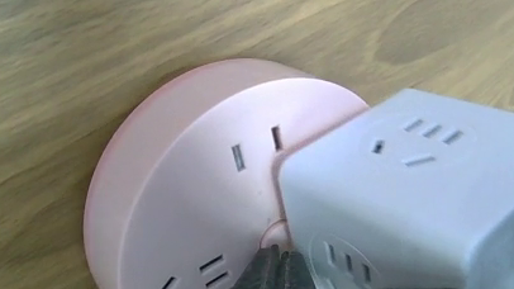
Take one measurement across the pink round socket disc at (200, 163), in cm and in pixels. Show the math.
Actual size: about 5.3 cm
Opposite edges: (146, 100), (270, 243)
Apparent size = sqrt((270 - 146)^2 + (243 - 100)^2) = 189 px
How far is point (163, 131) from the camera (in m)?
0.122
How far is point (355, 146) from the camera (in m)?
0.133
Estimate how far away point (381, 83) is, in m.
0.216
